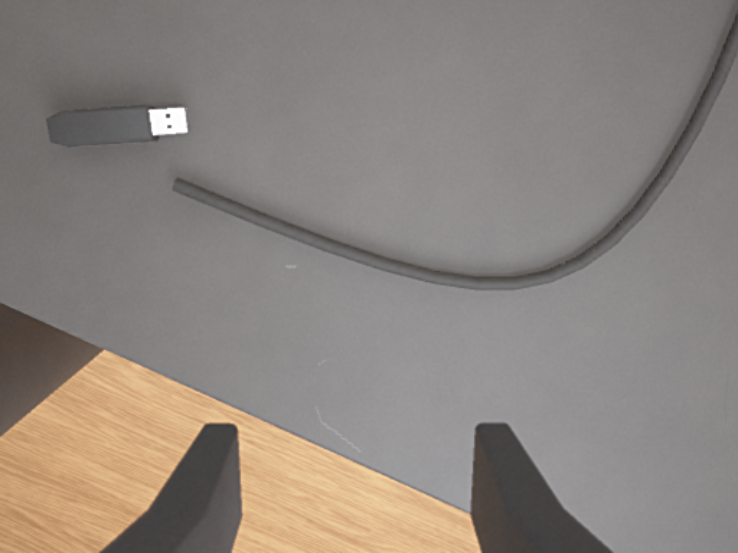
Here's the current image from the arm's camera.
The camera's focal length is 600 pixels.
The estimated depth of point (x=261, y=277) from the camera is 22.6 centimetres.
The estimated depth of the plug near (x=116, y=126) from the camera is 20.3 centimetres.
The estimated depth of point (x=45, y=29) from the camera is 20.5 centimetres.
The estimated depth of point (x=43, y=124) from the camera is 21.1 centimetres.
The estimated depth of point (x=694, y=35) from the camera is 21.5 centimetres.
The estimated depth of point (x=281, y=539) from the camera is 125.3 centimetres.
Point (x=19, y=202) is at a depth of 21.6 centimetres.
The distance between the lens and point (x=186, y=418) is 118.9 centimetres.
